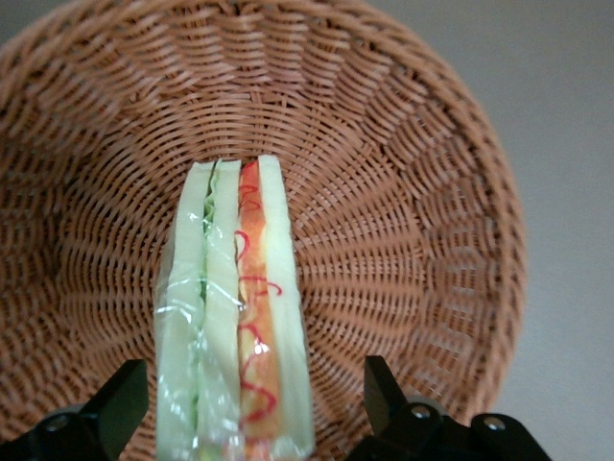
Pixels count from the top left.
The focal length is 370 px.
<question>Compare the surface at (x=224, y=52) with the surface at (x=556, y=225): which one is closer to the camera?
(A) the surface at (x=556, y=225) (B) the surface at (x=224, y=52)</question>
<answer>(B)</answer>
<question>How far away from the viewer does the surface at (x=597, y=307) sit?
(A) 25.6 centimeters (B) 38.7 centimeters (C) 16.9 centimeters</question>
<answer>(A)</answer>
<question>Can you tell if the wicker basket at (x=402, y=192) is more than 30 centimeters away from the camera?
(A) No (B) Yes</question>
<answer>(A)</answer>
